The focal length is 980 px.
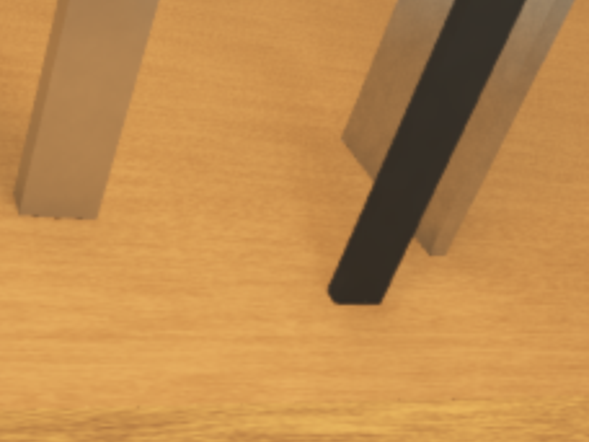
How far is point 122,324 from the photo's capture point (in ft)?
6.52

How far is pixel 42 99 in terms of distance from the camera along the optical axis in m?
2.04

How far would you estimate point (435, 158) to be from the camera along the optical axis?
213.4cm

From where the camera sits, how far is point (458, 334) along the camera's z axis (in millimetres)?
2373

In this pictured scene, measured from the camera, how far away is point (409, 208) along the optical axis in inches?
86.44

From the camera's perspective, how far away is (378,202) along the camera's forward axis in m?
2.15
